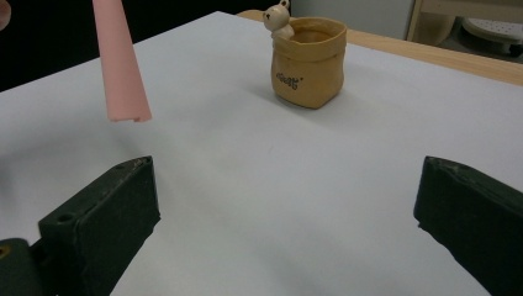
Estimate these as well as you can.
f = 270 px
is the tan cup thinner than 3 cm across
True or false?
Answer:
false
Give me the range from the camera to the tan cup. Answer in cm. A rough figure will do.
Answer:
26
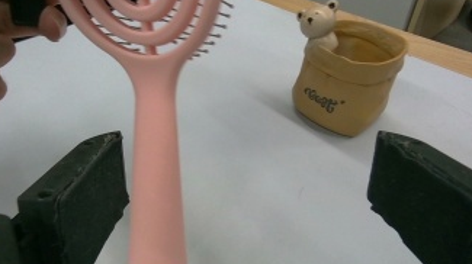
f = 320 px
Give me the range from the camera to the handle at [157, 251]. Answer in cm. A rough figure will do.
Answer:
15
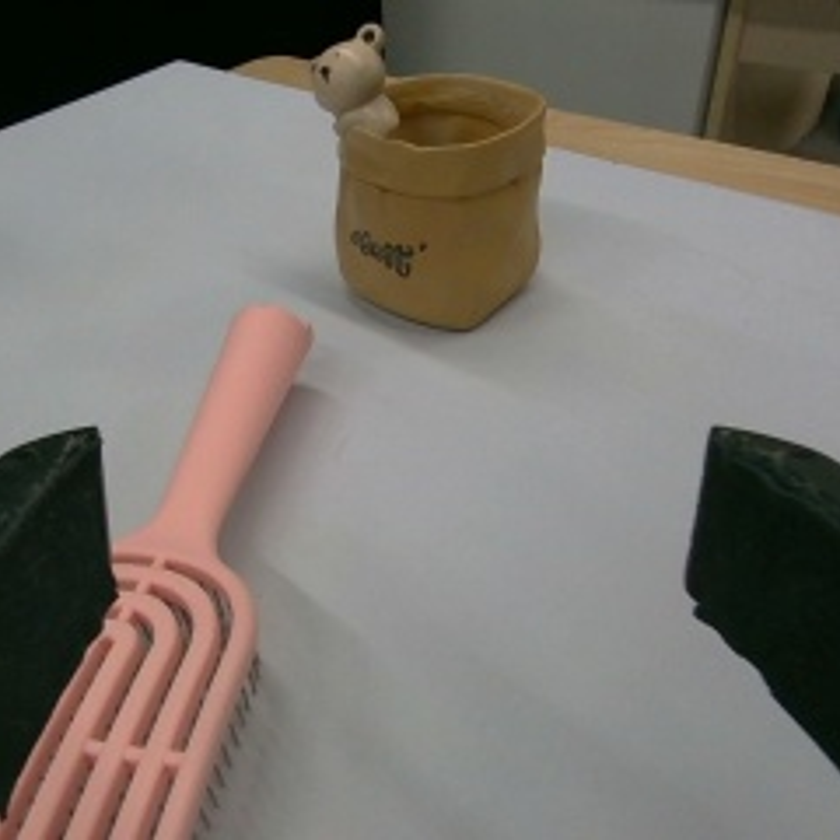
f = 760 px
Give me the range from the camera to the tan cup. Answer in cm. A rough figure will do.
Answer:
26
